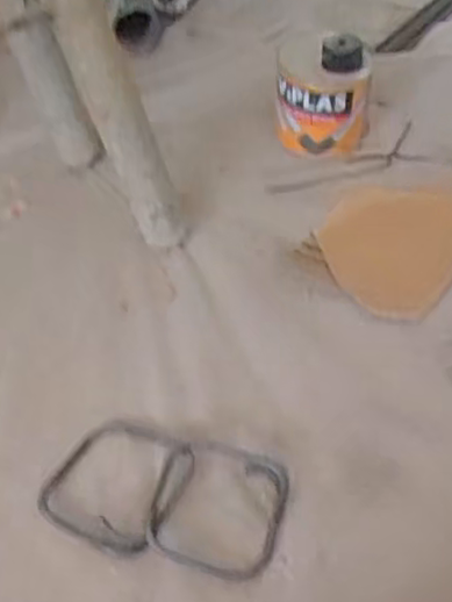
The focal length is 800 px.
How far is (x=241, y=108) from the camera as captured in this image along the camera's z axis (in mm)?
899

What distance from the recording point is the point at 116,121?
69.5 centimetres

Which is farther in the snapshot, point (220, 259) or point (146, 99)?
point (146, 99)

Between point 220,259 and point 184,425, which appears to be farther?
point 220,259

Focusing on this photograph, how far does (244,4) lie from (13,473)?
64.9 centimetres

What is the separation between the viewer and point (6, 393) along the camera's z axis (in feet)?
2.188

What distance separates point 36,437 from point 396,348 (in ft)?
1.002

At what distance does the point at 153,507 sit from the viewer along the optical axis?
586 mm

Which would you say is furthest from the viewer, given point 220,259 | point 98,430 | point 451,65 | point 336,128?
point 451,65

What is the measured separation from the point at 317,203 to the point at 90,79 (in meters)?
0.246

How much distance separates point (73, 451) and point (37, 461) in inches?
1.11

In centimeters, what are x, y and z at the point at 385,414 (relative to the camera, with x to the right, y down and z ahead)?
(13.1, 9.3, 64.3)

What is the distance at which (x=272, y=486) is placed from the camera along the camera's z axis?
0.604 meters

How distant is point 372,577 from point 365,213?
37.1cm

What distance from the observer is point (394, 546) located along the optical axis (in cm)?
57.4

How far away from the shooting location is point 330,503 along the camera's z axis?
0.599m

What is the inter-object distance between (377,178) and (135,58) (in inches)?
12.44

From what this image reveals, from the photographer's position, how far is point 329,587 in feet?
1.821

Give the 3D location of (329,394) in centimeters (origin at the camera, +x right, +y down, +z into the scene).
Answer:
(8.6, 7.7, 65.1)

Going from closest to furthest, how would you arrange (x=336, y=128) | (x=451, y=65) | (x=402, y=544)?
1. (x=402, y=544)
2. (x=336, y=128)
3. (x=451, y=65)

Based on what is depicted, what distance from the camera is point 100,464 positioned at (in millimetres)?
611

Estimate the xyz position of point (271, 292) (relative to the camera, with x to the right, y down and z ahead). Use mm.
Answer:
(42, -7, 725)

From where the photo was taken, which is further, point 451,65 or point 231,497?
point 451,65
